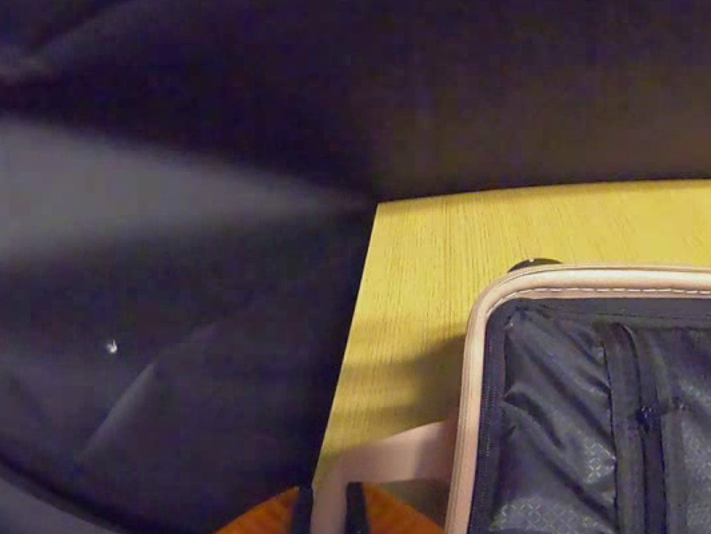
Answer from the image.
Please report how much more distance separates the camera from the wooden table @ x=610, y=223 than from the suitcase @ x=663, y=450. Tell me briefly.
Answer: The wooden table @ x=610, y=223 is farther by 0.150 m.
Tell me the distance from the camera to the spot at x=539, y=47. Tell me briefly.
Answer: Around 0.209 m.
Assess if the spot at x=508, y=411 is at a larger distance from the camera than the spot at x=294, y=91.
Answer: no
Is the separation between the spot at x=370, y=511 and the camera under 0.064 m?
Answer: no
Let me know how far beyond the spot at x=478, y=458 the spot at x=6, y=102 sits along the viewing direction. Tell me briefly.
Answer: About 0.066 m further away.
